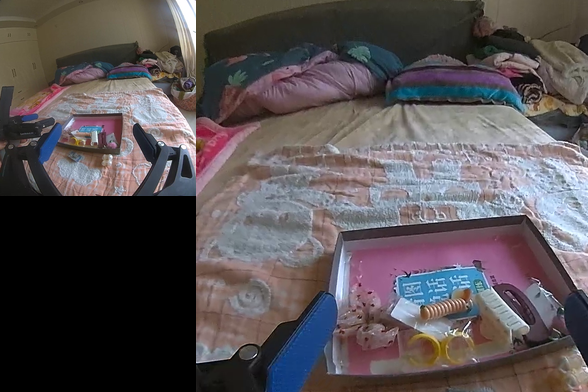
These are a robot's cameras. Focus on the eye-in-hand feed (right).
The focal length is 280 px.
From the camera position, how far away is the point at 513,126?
35.91 inches

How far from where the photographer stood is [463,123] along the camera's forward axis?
0.945 m

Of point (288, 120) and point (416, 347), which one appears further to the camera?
point (288, 120)

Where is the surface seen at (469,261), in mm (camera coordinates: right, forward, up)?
(111, 390, -97)

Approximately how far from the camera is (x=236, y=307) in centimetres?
33.8

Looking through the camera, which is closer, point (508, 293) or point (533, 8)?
point (508, 293)

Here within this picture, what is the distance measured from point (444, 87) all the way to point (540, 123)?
756 mm

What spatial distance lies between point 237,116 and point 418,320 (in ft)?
4.139

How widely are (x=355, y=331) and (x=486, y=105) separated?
44.62 inches

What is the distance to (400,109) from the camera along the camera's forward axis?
3.621 feet

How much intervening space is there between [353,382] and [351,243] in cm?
22.1

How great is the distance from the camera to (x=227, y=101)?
1075 mm

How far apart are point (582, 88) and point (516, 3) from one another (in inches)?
39.69

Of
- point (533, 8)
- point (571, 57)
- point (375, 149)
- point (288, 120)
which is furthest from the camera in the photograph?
point (533, 8)

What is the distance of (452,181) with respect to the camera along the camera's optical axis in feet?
1.963

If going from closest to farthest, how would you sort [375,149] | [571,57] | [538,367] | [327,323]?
[327,323] → [538,367] → [375,149] → [571,57]

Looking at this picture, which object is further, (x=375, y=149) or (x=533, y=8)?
(x=533, y=8)

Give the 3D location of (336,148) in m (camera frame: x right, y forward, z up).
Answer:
(-0.152, 0.738, 0.127)

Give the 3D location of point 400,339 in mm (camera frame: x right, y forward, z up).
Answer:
(4, 266, -148)

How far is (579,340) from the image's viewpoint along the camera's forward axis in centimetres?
7.5

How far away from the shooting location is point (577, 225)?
437mm

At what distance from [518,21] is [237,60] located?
78.72 inches

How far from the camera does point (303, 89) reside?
3.859 ft
